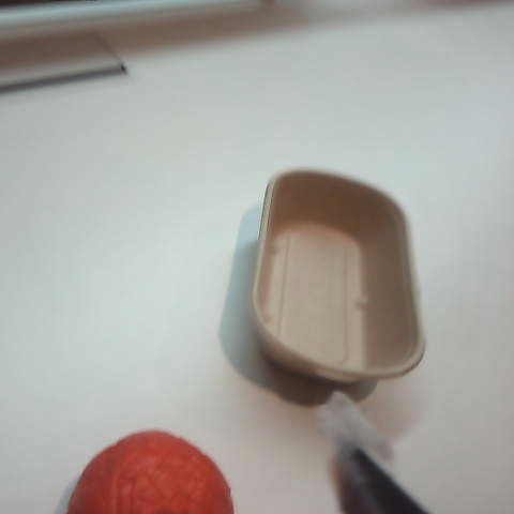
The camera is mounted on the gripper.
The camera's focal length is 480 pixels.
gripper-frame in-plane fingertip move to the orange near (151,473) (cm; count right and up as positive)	-1.1, -10.1
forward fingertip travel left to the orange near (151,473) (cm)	7.2
